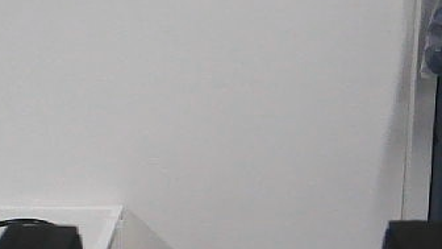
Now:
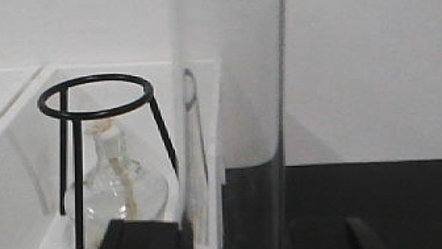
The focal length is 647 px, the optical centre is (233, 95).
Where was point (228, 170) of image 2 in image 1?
on the gripper
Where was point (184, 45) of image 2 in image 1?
moved
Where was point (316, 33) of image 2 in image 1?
[203, 191]
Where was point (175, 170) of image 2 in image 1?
out of view
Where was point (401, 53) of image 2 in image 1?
[271, 210]
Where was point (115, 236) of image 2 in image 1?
on the gripper
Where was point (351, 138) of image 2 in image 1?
out of view
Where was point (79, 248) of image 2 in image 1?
out of view
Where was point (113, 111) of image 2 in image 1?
out of view
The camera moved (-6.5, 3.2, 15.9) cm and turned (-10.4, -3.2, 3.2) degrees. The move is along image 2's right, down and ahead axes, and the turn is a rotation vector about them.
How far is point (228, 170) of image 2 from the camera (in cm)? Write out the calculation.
Same point in image 1: it moves with the camera, so can't triangulate
Depth by eye ≈ 10.7 cm
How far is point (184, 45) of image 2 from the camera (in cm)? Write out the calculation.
Same point in image 1: it moved, so can't triangulate
Depth by eye ≈ 10.1 cm
